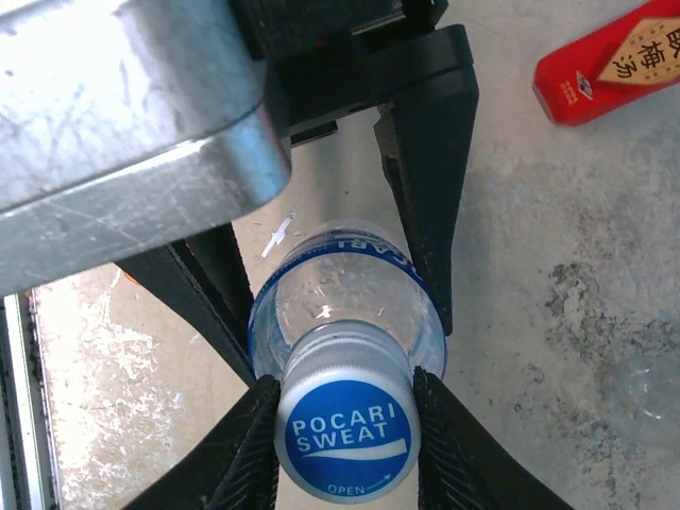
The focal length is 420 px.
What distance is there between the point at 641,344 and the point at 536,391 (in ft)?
0.389

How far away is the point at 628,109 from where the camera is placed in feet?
1.200

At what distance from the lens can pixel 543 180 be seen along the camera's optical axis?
0.344 metres

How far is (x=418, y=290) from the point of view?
0.122m

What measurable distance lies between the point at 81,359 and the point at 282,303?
0.664 feet

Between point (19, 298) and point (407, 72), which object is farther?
point (19, 298)

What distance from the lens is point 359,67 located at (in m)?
0.094

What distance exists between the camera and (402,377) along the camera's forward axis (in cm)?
8.6

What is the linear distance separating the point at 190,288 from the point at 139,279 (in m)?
0.014

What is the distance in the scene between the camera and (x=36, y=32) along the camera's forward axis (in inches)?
1.31

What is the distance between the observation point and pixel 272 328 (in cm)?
12.5

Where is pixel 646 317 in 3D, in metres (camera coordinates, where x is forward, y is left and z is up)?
(0.376, -0.280, -0.059)

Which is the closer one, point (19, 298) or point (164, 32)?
point (164, 32)

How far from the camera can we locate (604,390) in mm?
365

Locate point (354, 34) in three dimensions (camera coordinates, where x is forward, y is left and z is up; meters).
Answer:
(0.093, -0.003, 0.049)

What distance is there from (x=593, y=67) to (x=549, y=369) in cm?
23.6

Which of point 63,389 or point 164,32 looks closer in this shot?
point 164,32
